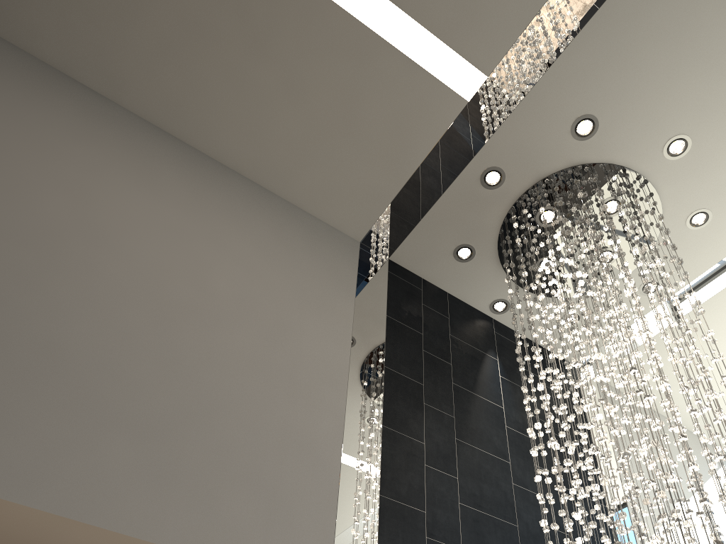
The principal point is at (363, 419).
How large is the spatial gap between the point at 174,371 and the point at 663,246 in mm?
4123

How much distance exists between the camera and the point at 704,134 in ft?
14.4

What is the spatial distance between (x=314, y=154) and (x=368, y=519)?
280 centimetres

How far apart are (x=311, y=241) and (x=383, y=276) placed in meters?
0.69

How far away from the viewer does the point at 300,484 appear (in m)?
3.58

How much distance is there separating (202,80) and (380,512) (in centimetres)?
322

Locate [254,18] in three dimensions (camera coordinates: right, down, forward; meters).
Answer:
(-0.70, -2.58, 3.94)

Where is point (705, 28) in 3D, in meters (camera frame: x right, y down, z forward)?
(2.16, -2.46, 3.86)

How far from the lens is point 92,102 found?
427 cm

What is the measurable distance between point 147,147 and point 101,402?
2.22 metres

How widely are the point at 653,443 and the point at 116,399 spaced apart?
2756 millimetres

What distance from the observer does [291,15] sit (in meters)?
3.91

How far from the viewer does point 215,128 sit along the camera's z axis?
4520 mm

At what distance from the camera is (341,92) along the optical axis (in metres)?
4.27

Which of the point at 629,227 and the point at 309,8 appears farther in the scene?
the point at 629,227

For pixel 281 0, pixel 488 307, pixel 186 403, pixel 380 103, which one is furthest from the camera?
pixel 488 307

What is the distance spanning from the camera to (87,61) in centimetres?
419

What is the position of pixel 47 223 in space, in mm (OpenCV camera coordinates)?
(-1822, -1130, 3534)

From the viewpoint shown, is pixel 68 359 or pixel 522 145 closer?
pixel 68 359

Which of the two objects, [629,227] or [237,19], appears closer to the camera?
[237,19]

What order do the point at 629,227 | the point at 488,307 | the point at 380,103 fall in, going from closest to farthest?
the point at 380,103, the point at 629,227, the point at 488,307

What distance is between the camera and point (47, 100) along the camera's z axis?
4.04 meters

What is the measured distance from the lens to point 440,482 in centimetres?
426
